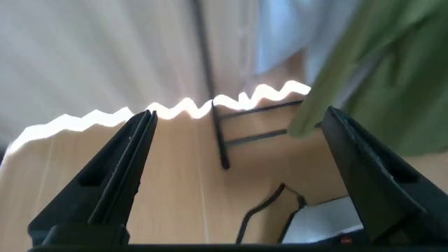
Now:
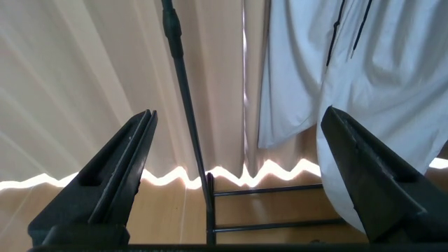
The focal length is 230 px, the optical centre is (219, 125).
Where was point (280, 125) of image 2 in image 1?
[273, 50]
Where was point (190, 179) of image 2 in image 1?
[198, 107]
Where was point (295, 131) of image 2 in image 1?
[285, 56]
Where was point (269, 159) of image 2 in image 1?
[262, 83]
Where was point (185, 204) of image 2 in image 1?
[196, 128]
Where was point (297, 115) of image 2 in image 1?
[288, 43]
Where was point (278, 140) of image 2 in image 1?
[270, 66]
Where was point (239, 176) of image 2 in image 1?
[237, 100]
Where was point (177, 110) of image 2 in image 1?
[183, 46]
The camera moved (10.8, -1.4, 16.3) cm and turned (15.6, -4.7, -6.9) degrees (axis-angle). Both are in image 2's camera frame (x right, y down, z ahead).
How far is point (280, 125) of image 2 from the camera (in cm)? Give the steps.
In image 1: (273, 50)
Lens distortion: small
Without the rotation = (273, 50) rotated by (-15.6, 4.7, 6.9) degrees = (295, 122)
Disparity in x = 295 - 280 = 15 px
Pixels from centre = 295 - 219 = 76 px
Depth = (focal length × move right - pixels from centre × move ahead) / disparity = (230 × 10.8 - 76 × 16.3) / 15 = (2484 - 1238.8) / 15 = 1245.2 / 15 = 83.0 cm
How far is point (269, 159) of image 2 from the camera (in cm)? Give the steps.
In image 1: (262, 83)
Lens distortion: small
Without the rotation = (262, 83) rotated by (-15.6, 4.7, 6.9) degrees = (282, 153)
Disparity in x = 282 - 269 = 13 px
Pixels from centre = 282 - 219 = 63 px
Depth = (focal length × move right - pixels from centre × move ahead) / disparity = (230 × 10.8 - 63 × 16.3) / 13 = (2484 - 1026.9) / 13 = 1457.1 / 13 = 112.1 cm
